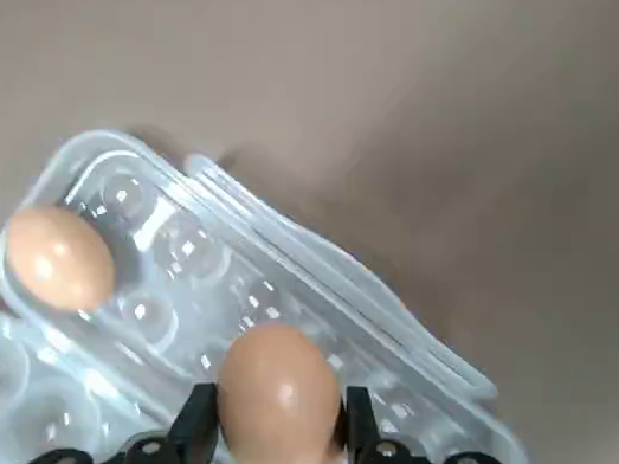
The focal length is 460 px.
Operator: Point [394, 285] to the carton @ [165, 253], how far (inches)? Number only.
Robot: 5.1
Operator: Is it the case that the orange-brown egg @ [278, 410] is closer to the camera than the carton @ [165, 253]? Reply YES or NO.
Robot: YES
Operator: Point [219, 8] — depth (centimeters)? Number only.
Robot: 24.8
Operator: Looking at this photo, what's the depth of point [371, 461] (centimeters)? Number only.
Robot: 9.9
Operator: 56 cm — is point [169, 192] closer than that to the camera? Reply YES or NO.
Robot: YES
